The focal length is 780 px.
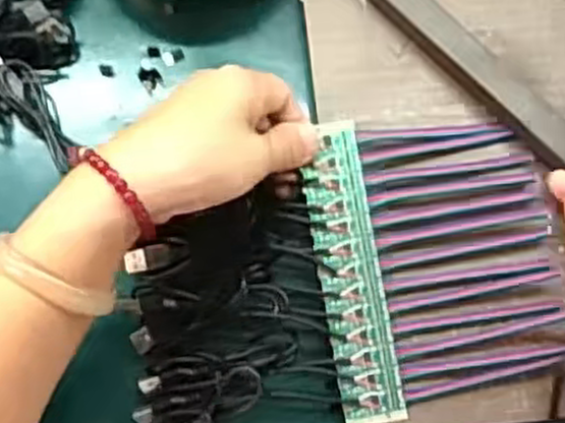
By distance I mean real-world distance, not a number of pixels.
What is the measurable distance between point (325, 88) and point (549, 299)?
17.6 cm

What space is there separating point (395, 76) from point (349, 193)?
80 millimetres

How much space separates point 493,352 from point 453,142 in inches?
4.73

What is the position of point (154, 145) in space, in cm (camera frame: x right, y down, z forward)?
(-5.7, -2.9, 36.2)

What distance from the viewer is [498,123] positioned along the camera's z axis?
0.440m

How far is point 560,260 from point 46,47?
318 mm

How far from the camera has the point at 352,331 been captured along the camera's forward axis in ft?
1.353

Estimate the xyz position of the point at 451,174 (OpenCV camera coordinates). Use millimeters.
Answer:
(96, -21, 443)

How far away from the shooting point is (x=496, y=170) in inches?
17.38

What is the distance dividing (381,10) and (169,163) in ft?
0.576

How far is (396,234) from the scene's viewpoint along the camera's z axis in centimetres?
43.6

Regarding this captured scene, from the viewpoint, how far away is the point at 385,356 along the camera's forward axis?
41.1 cm

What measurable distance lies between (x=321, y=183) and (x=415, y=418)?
137 millimetres

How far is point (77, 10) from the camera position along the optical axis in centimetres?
50.6

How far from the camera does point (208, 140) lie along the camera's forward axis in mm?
372

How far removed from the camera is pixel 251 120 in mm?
394

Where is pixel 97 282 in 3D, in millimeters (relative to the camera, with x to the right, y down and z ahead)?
(-84, 33, 360)

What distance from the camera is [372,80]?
46.0 cm
